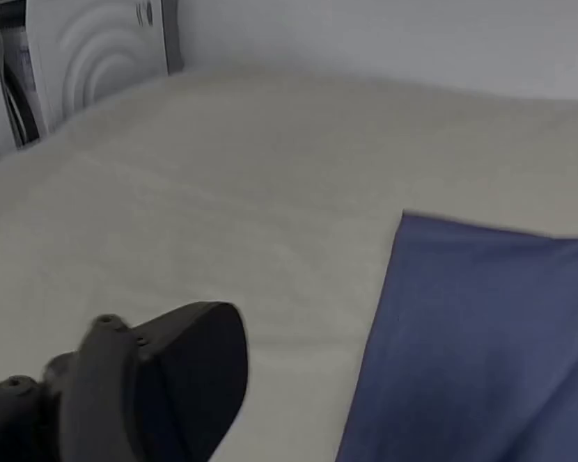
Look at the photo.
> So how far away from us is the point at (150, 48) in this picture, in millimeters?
1260 mm from the camera.
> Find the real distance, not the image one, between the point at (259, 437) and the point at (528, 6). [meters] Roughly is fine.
I get 1.14 m.
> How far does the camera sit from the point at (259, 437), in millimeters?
Estimated at 322 mm.
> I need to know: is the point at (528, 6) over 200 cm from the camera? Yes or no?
No.
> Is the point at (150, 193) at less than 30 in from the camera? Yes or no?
Yes.
